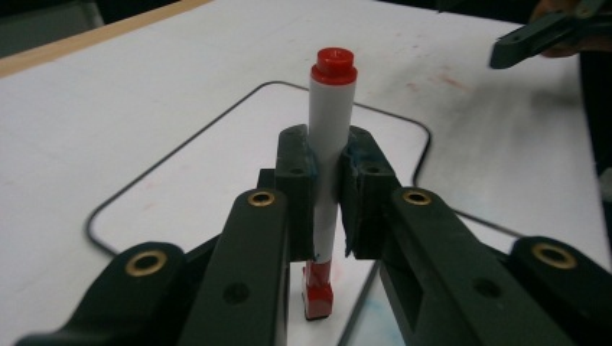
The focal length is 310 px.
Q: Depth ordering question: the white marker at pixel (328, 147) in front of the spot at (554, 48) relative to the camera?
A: Yes.
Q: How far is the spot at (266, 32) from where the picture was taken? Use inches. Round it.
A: 16 in.
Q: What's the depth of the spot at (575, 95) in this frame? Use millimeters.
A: 312 mm.
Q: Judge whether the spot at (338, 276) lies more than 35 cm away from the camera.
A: No.
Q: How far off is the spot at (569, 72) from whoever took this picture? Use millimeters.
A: 350 mm.
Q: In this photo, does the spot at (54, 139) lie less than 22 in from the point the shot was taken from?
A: Yes.
